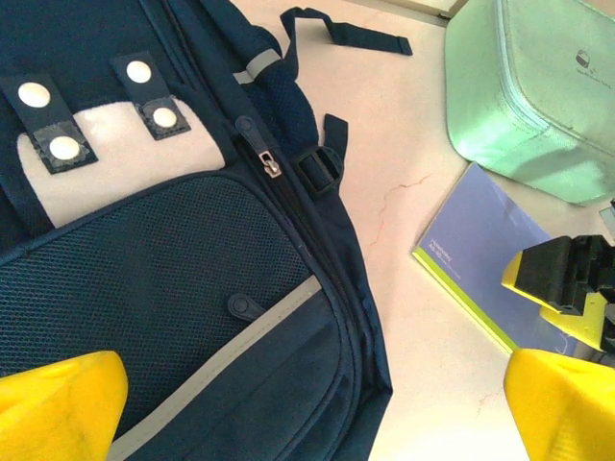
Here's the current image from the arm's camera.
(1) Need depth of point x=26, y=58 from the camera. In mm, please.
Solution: Approximately 212 millimeters.
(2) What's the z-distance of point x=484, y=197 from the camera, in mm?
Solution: Looks like 414 millimeters.
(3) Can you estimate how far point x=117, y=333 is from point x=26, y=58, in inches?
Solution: Around 6.5 inches, point to point.
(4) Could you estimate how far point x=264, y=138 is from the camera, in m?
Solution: Estimated at 0.256 meters.
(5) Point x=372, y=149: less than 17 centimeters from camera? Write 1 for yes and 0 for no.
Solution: 0
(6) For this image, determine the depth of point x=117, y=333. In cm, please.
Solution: The depth is 17.8 centimeters.
